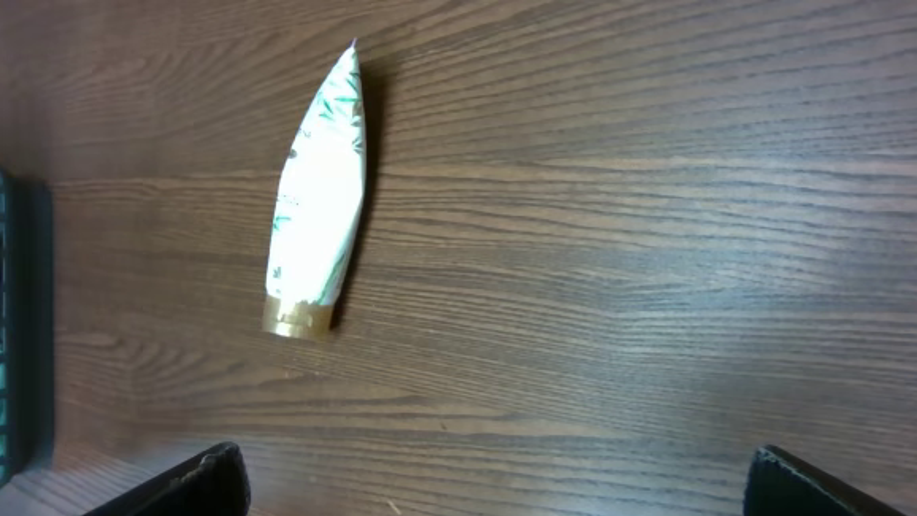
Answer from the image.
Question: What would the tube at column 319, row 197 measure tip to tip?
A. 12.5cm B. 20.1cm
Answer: B

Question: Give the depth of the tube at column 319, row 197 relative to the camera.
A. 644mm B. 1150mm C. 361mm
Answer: C

